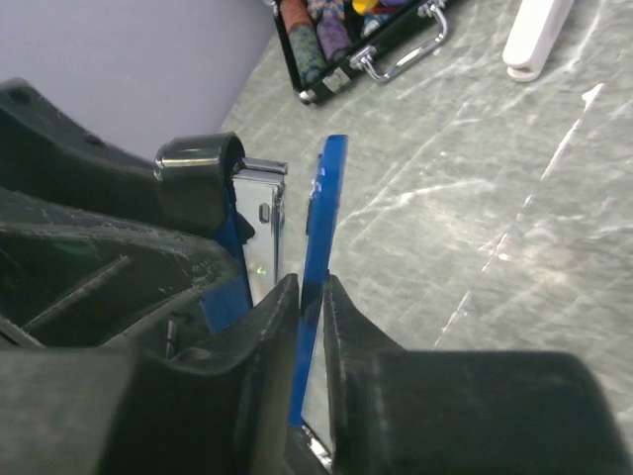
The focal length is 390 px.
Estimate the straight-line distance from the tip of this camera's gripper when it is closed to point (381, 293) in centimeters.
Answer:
26.9

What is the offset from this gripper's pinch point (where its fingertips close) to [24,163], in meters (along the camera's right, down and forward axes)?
(-0.118, -0.048, 0.009)

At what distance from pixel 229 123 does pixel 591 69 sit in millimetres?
513

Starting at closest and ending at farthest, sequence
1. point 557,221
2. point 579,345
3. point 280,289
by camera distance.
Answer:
point 280,289 → point 579,345 → point 557,221

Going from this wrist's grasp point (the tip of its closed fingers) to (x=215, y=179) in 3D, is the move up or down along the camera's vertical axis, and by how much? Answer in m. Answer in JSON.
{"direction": "up", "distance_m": 0.036}

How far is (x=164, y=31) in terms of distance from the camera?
585 mm

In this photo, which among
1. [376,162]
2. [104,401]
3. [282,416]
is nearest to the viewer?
[104,401]

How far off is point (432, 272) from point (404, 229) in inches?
2.27

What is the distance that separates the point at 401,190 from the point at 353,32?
0.769 feet

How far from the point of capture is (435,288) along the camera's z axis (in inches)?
14.76

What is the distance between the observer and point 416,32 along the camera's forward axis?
18.53 inches

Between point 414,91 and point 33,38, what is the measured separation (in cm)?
49.3

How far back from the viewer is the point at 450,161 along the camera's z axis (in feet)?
1.319

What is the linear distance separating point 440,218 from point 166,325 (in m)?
0.340

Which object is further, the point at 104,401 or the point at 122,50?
the point at 122,50

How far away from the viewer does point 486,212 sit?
0.366 m

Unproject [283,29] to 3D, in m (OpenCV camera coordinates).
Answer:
(-0.061, -0.312, 0.584)

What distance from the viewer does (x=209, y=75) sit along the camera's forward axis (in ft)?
2.153

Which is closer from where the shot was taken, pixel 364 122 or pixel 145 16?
pixel 364 122

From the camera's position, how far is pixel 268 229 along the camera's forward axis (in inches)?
5.36

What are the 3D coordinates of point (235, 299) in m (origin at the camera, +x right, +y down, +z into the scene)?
(-0.035, 0.025, 0.155)

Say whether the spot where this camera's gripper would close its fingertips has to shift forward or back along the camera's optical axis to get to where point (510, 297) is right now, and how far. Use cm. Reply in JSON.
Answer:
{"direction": "forward", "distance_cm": 18.4}

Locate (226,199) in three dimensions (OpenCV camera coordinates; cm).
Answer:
(-3.1, -1.1, 12.3)

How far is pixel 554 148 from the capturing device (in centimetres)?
34.6

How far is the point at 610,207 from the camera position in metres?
0.309

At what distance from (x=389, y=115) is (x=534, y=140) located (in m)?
0.169

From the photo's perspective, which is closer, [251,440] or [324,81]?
[251,440]
